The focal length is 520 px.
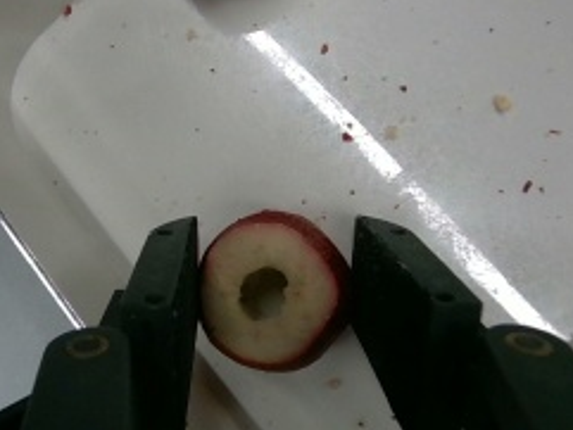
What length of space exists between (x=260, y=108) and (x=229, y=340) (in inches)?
2.11

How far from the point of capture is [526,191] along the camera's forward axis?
112mm

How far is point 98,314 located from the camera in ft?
0.357

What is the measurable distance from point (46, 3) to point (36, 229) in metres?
0.058

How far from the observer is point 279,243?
9.6 cm

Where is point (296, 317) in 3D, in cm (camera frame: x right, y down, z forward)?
(0.1, 1.9, 9.4)

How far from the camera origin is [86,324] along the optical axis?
0.337 feet

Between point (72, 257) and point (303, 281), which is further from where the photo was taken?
point (72, 257)

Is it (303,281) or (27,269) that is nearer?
(303,281)

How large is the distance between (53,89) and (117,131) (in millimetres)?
22

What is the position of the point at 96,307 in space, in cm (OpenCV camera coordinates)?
(-4.2, 2.0, 11.0)

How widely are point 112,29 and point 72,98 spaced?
20mm

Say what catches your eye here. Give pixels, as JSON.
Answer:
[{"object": "strawberry ring", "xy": [274, 291]}]

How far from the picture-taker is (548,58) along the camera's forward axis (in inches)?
4.48

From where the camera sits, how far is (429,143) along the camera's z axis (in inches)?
4.50

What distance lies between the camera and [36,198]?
0.120 meters

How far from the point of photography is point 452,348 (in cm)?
7.0
